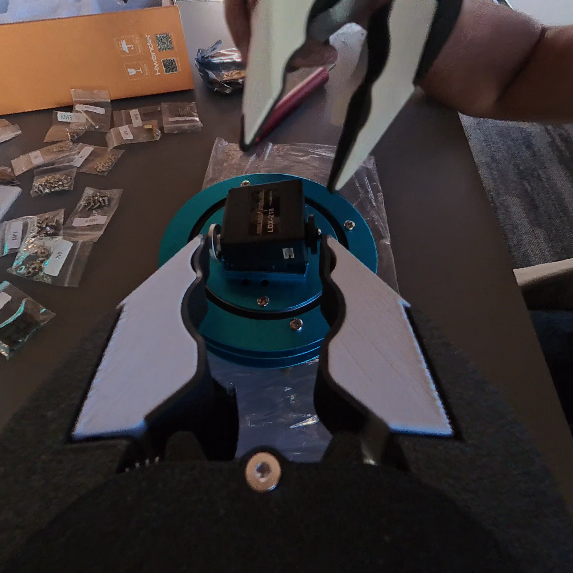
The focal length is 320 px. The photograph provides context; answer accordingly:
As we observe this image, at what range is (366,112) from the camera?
0.493ft

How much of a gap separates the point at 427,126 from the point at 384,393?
15.24 inches

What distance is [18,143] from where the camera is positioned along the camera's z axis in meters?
0.320

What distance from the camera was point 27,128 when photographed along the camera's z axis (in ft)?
1.093

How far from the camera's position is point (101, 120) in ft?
1.116

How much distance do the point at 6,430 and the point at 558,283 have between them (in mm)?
632

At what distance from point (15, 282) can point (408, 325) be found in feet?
0.950

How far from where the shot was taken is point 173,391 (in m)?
0.068

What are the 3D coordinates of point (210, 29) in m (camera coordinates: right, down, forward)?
(-0.123, -0.414, 0.475)

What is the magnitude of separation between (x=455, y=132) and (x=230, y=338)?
36.5 centimetres

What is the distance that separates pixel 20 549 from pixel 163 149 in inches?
13.68

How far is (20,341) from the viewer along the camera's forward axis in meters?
0.213

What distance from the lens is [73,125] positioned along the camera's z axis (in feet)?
1.070

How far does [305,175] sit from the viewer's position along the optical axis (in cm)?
31.3

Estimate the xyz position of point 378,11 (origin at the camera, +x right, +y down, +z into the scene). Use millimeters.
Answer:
(44, -135, 149)

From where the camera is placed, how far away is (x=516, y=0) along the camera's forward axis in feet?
7.653

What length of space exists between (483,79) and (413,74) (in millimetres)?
259

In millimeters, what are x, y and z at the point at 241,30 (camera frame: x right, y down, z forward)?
(-25, -139, 161)
